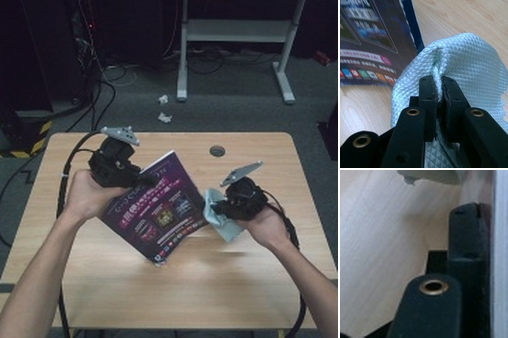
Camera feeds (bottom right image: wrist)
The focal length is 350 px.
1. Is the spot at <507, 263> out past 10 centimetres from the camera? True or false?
false
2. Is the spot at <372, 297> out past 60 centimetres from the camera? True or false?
false
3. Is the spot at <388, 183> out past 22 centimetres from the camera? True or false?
true
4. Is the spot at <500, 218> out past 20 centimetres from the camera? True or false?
false
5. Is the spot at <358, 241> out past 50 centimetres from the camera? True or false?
false
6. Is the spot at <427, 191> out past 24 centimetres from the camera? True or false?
true
